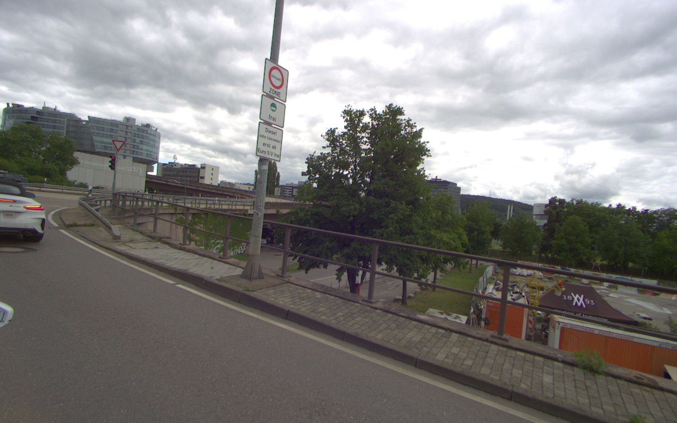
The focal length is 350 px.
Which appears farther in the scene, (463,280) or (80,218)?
(463,280)

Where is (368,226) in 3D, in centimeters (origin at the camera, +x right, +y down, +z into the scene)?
(160, 31, 1974)

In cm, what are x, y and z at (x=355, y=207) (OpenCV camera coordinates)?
(78, -67, 1788)

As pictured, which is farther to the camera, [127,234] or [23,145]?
[23,145]

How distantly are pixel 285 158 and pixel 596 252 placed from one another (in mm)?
77368

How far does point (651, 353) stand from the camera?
13969mm

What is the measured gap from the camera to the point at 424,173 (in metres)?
22.8

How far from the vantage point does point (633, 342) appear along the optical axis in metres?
14.2

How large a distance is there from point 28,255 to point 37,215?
39.4 inches

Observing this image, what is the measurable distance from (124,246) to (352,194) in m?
13.5

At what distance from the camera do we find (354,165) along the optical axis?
21844mm

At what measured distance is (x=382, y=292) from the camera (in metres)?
34.8

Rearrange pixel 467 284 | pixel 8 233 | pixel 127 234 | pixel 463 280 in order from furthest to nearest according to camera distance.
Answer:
pixel 463 280
pixel 467 284
pixel 127 234
pixel 8 233

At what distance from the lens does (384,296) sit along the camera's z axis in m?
33.0

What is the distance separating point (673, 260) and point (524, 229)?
2277 cm

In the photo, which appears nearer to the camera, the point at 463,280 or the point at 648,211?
the point at 463,280

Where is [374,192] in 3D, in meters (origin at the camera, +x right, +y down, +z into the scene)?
(1.98, -1.55, 19.85)

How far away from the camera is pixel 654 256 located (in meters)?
61.4

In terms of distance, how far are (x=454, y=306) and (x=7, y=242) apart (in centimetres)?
2861

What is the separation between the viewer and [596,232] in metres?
75.3

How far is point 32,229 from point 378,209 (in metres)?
14.6

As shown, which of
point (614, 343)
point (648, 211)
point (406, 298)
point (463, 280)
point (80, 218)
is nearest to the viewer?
point (80, 218)

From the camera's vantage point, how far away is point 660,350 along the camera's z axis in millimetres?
13853
